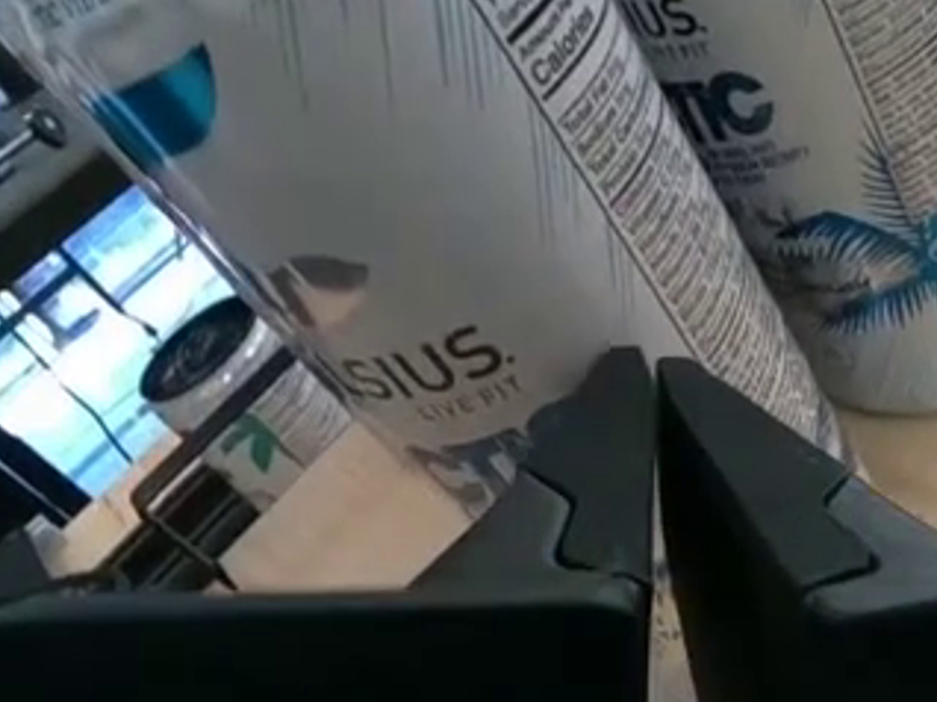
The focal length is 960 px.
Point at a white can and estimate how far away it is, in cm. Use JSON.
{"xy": [316, 13], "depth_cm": 8.2}
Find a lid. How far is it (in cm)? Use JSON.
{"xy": [198, 346], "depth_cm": 37.1}
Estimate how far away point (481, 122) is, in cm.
9.2
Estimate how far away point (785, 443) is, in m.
0.080
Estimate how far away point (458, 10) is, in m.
0.088
